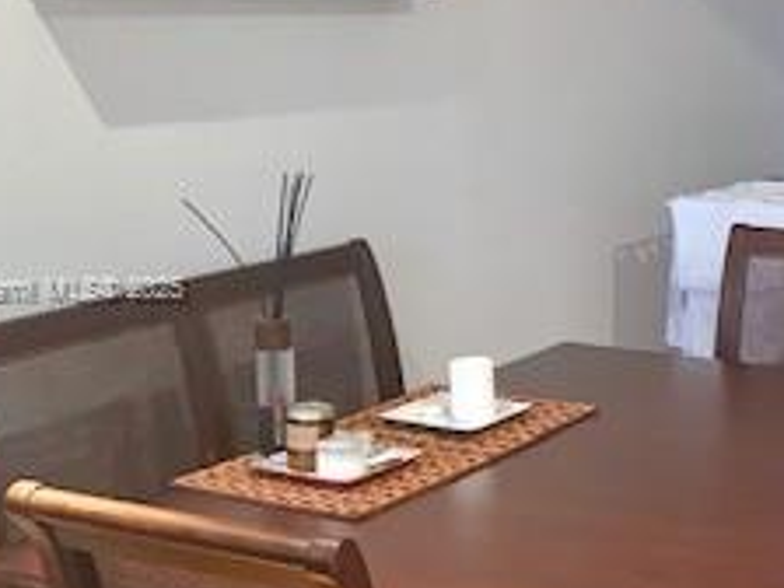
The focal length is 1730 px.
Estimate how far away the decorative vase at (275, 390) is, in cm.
262.3
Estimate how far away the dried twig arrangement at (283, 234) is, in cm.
318.3
